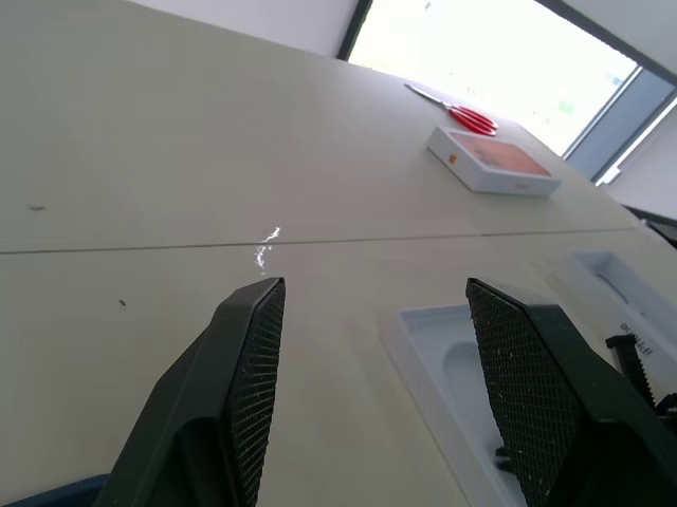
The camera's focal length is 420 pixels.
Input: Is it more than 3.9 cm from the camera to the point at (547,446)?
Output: Yes.
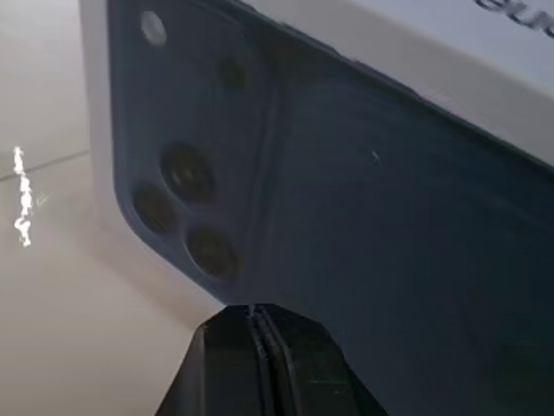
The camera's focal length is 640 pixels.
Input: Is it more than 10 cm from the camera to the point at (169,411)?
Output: No.
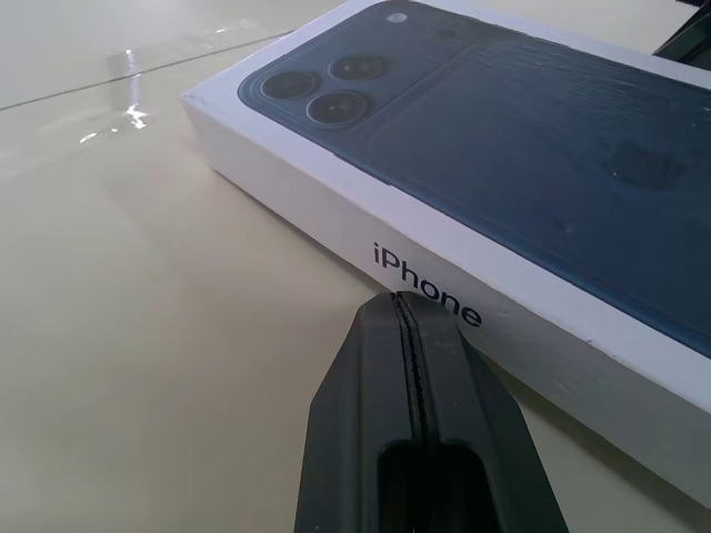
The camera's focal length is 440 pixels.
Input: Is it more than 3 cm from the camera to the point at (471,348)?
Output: Yes.
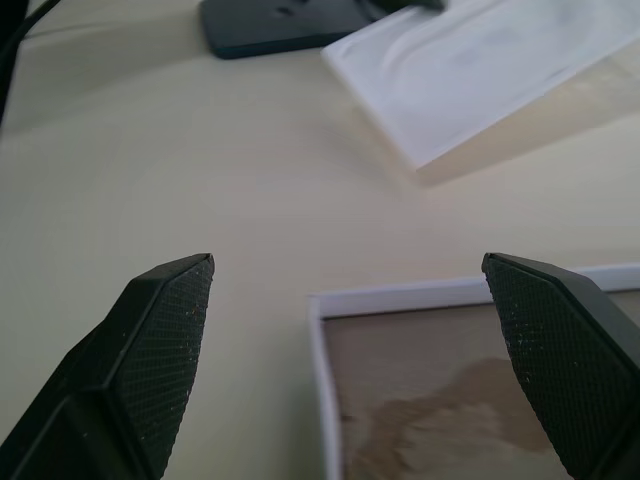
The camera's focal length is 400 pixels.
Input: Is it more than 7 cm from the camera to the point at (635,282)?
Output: Yes.
